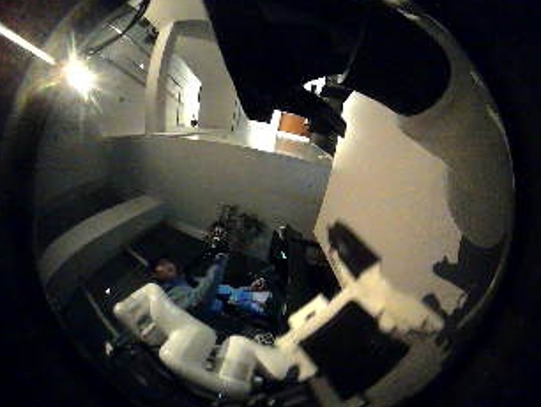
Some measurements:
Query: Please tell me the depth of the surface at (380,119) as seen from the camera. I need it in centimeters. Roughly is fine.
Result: 29 cm
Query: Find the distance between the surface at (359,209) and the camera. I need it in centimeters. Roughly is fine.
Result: 36 cm
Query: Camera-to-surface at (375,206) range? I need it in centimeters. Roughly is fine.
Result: 29 cm
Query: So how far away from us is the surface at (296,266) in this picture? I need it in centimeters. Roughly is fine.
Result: 67 cm
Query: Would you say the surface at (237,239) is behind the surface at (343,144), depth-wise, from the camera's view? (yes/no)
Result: Yes
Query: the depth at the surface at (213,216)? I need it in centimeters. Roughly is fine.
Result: 238 cm
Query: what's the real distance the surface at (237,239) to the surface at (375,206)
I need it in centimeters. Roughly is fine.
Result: 232 cm
